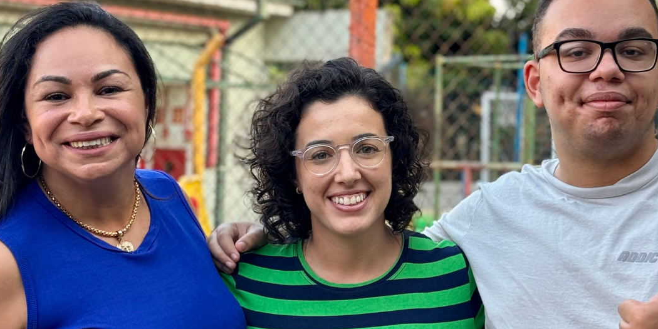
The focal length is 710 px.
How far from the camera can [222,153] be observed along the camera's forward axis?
20.6 feet

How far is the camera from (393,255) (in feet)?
7.59

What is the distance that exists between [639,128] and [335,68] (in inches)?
37.0

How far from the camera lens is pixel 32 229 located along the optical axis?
190 cm

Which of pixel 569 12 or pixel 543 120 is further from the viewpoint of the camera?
pixel 543 120

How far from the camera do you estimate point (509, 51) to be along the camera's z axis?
1359 centimetres

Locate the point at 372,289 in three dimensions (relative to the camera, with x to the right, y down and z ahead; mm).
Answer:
(135, 386, 2207)

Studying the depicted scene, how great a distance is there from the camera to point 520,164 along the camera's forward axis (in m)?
5.03

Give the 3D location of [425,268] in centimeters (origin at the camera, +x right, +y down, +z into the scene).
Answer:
(31, 33, 226)

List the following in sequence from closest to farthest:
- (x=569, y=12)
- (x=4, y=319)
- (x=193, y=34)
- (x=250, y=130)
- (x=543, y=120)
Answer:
(x=4, y=319) < (x=569, y=12) < (x=250, y=130) < (x=543, y=120) < (x=193, y=34)

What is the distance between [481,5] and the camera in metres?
12.7

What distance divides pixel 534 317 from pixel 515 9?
41.0ft

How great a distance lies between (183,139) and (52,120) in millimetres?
5793

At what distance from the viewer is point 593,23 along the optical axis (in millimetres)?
2021

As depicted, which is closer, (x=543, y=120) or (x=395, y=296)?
(x=395, y=296)

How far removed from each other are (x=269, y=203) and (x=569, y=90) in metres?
1.08

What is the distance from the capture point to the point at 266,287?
7.42 feet

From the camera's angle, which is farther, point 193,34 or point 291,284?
point 193,34

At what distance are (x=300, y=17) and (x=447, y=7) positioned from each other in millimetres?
3861

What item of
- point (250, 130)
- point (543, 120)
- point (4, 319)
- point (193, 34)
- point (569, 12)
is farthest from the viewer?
point (193, 34)

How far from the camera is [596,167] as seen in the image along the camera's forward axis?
80.9 inches

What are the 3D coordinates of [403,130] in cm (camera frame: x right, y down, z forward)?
(25, -12, 240)

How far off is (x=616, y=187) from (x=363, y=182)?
0.73 metres
